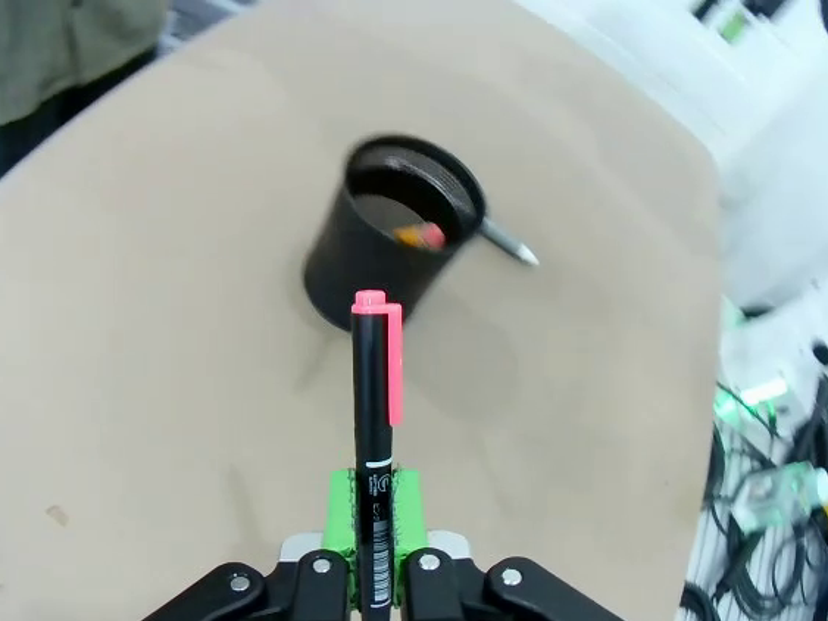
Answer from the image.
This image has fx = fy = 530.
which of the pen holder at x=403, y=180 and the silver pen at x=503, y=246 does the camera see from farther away the silver pen
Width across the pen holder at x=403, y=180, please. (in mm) 67 millimetres
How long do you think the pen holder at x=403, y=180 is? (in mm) 122 millimetres
